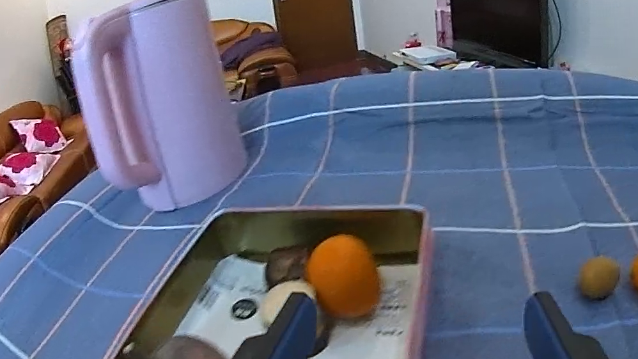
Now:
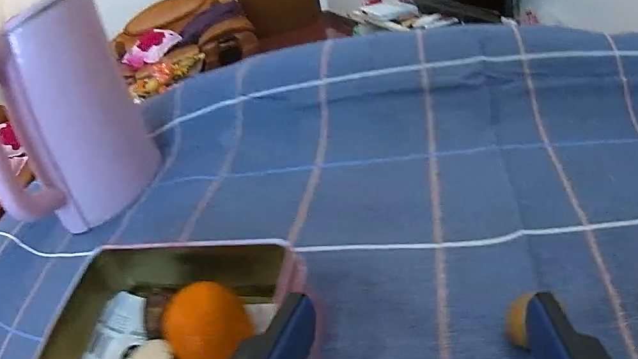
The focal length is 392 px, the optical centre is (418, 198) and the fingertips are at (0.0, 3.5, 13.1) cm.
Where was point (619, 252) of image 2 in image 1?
out of view
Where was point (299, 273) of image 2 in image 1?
[430, 232]
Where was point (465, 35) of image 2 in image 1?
[528, 76]
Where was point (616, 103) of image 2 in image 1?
out of view
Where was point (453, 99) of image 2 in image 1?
[519, 128]
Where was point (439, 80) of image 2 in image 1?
[508, 111]
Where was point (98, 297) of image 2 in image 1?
[208, 258]
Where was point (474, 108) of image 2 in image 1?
[536, 136]
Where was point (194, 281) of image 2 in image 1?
[336, 235]
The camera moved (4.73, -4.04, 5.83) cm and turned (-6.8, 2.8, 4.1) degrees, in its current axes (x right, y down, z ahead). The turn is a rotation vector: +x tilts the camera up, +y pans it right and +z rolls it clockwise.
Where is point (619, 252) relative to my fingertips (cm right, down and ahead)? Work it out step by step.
Match in image 1: out of view, so can't triangulate
Depth by eye ≈ 19.8 cm
Right of the camera ≈ 11.3 cm
Down from the camera ≈ 3.0 cm
Offset = (right, down, depth) − fingertips = (11.3, 3.0, 19.8) − (0.0, 3.5, 13.1) = (11.3, -0.5, 6.7) cm
If I closed now, would that point be between the fingertips? no
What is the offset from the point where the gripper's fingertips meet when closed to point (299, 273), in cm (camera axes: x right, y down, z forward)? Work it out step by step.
Match in image 1: (430, 232)
Lens distortion: small
With the camera's turn undone = (430, 232) rotated by (6.8, -2.8, -4.1) degrees = (412, 185)
Parallax in x = 412 − 299 = 113 px
Pixels from centre = 412 − 418 = -6 px
Depth = (focal length × move right − pixels from centre × move ahead) / parallax = (392 × 4.73 − (-6) × 5.83) / 113 = (1854.16 − (-34.98)) / 113 = 1889.14 / 113 = 16.7 cm
Right of the camera ≈ -5.3 cm
Down from the camera ≈ 3.3 cm
Offset = (right, down, depth) − fingertips = (-5.3, 3.3, 16.7) − (0.0, 3.5, 13.1) = (-5.3, -0.2, 3.6) cm
If I closed now, would that point be between the fingertips? no
